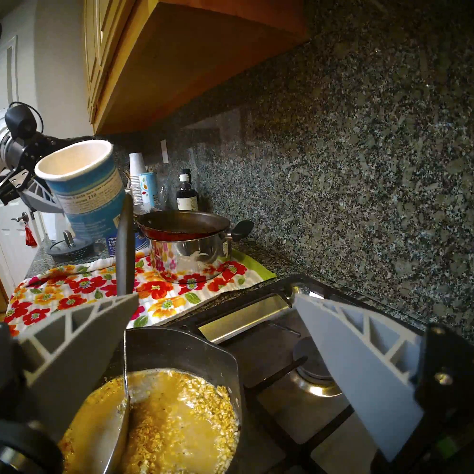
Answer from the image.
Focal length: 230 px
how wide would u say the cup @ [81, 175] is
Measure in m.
0.061 m
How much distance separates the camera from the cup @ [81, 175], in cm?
18.6 cm
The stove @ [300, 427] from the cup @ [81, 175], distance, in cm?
29.8 cm
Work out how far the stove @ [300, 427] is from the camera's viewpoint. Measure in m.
0.187 m
